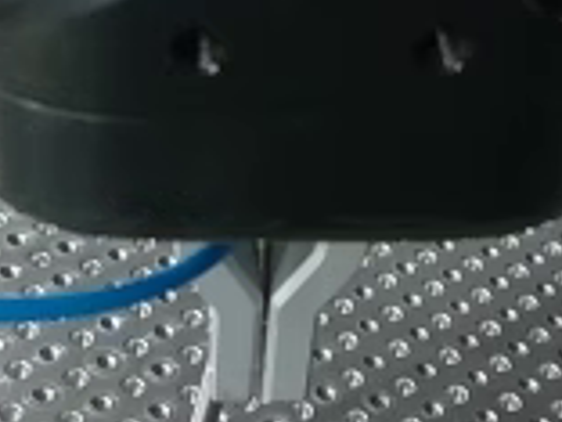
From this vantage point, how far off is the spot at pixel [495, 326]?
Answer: ~45.0 cm
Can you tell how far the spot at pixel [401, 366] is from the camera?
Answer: ~41.5 cm
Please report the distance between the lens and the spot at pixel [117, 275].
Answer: ~41.8 cm
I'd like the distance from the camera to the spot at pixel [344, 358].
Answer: ~41.0 cm
